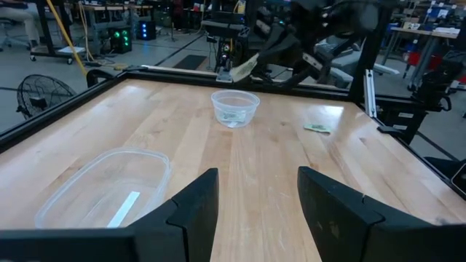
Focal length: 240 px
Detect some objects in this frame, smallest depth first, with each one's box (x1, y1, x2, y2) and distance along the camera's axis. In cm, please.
- clear plastic container: [35, 148, 171, 229], 32.5 cm
- clear plastic container: [211, 90, 260, 128], 49.0 cm
- green packet: [220, 111, 246, 122], 50.5 cm
- green packet: [304, 124, 331, 133], 55.0 cm
- black fan: [17, 74, 76, 119], 160.5 cm
- black computer tower: [108, 27, 132, 54], 374.9 cm
- black computer tower: [136, 21, 157, 40], 432.7 cm

